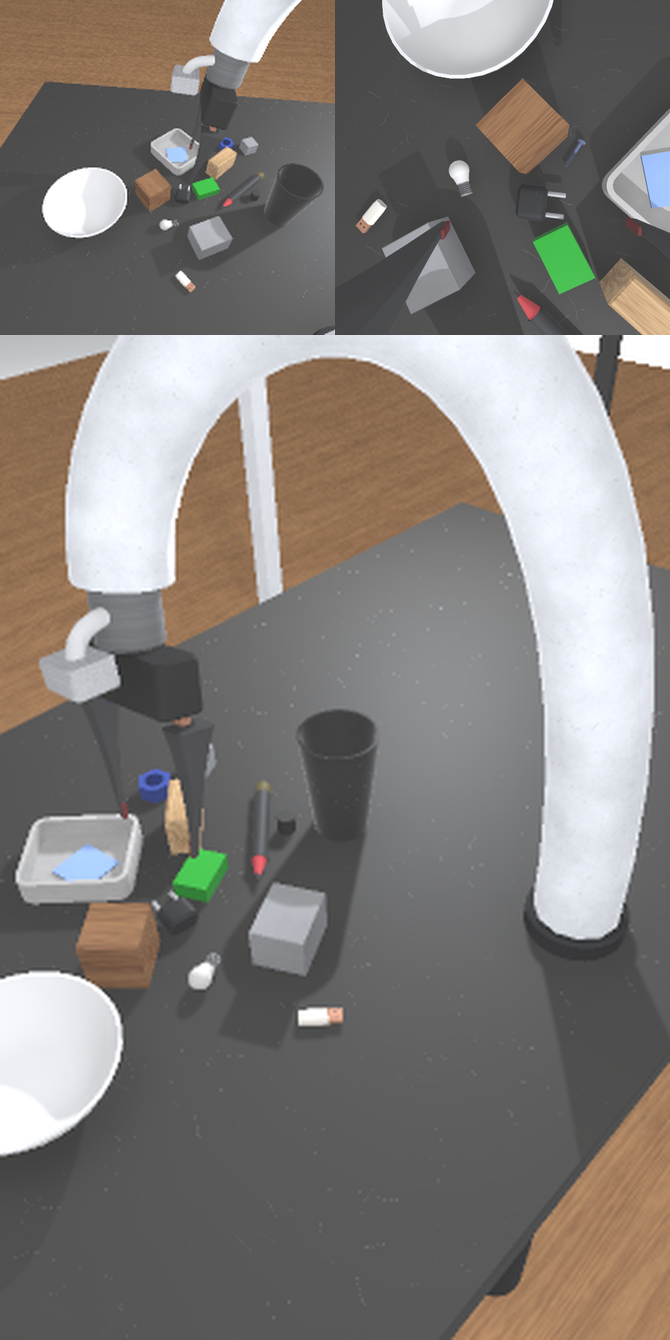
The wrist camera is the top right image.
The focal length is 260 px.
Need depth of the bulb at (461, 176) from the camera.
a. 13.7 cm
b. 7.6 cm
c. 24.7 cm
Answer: c
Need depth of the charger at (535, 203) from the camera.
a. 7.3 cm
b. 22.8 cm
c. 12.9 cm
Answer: b
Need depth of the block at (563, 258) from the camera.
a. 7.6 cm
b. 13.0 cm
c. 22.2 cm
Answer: c
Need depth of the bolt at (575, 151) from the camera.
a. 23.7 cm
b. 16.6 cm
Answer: a
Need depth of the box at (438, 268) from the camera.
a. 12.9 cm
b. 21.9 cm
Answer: b
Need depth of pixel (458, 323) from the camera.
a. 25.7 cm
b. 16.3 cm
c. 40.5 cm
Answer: a
